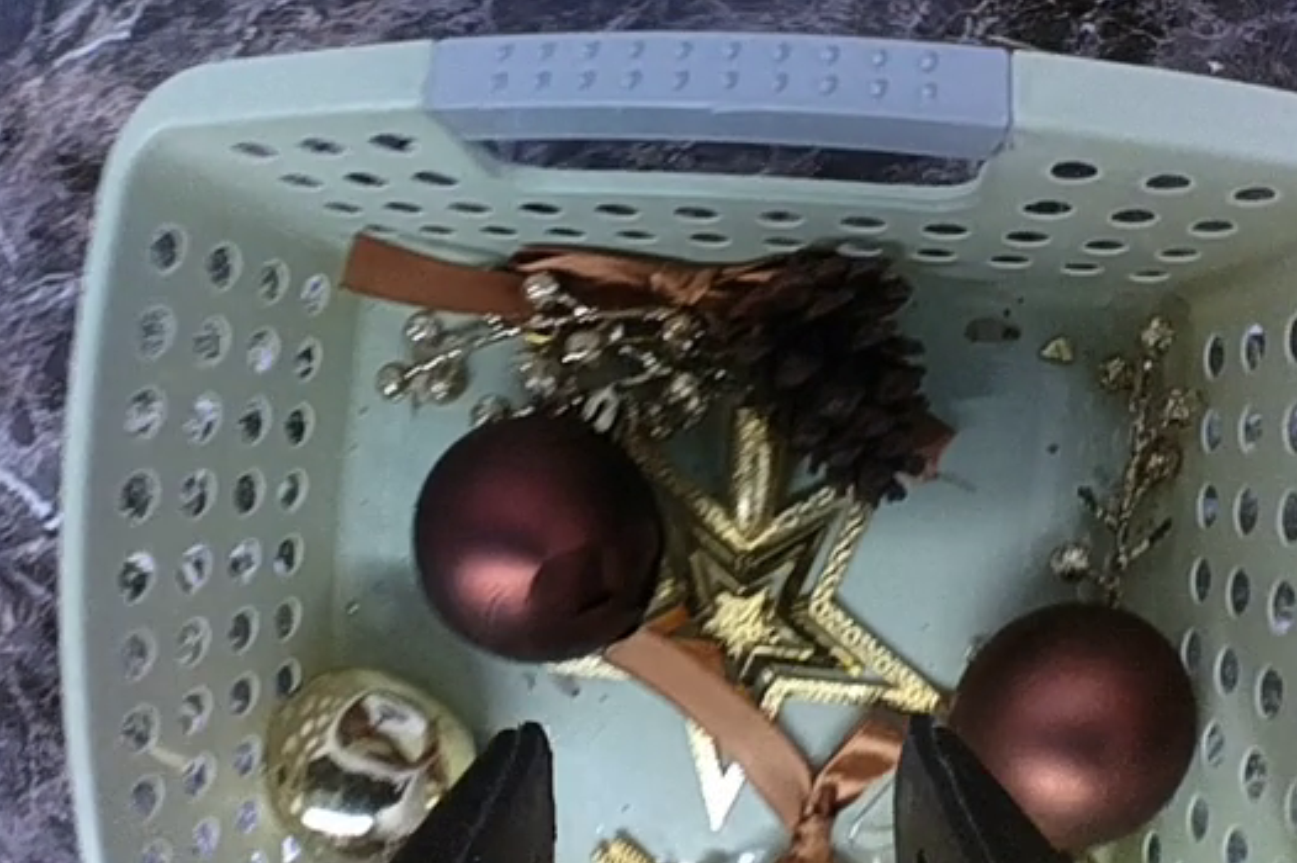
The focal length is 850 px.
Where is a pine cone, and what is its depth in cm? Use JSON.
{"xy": [824, 358], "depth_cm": 15.2}
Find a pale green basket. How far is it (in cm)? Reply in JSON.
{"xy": [1241, 210], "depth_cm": 11.3}
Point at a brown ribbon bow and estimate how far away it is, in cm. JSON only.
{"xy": [807, 802], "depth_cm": 16.3}
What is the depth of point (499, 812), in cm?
7.3
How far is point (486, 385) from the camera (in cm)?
18.6
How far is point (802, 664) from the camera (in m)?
0.169
